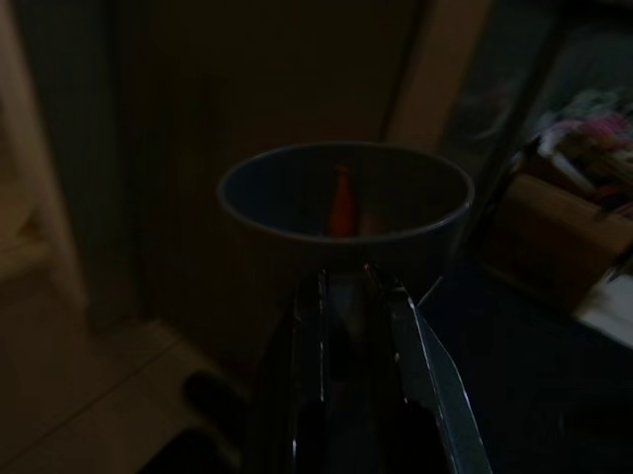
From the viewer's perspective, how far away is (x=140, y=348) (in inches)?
34.32

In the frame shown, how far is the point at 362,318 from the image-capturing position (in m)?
0.092

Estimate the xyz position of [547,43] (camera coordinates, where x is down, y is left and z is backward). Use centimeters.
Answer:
(-42.0, -50.1, -87.7)

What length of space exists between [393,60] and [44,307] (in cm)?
94.1

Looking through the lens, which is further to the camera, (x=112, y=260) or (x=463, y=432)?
(x=112, y=260)

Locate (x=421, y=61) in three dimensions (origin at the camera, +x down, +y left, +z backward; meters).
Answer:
(-0.159, -0.094, -0.367)

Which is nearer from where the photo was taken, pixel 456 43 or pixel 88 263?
pixel 456 43

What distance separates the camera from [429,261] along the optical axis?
11.1 centimetres

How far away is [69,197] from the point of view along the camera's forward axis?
0.718 metres

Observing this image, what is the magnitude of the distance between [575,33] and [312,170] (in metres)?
1.023

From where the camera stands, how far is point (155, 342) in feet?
2.913

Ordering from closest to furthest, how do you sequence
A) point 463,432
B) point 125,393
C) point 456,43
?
point 463,432
point 456,43
point 125,393

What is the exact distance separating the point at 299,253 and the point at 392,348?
4.2 centimetres

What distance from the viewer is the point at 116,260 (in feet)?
2.756

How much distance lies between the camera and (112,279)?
85.3cm

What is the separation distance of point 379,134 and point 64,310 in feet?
2.843

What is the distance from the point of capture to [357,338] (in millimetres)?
91

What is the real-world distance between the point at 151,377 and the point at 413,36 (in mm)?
791

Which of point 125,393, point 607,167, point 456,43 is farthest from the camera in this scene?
point 607,167

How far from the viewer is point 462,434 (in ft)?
0.204

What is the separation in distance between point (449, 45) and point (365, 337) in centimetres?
33.7

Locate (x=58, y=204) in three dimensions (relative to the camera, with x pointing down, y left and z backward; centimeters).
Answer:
(-5.4, 47.1, -72.5)
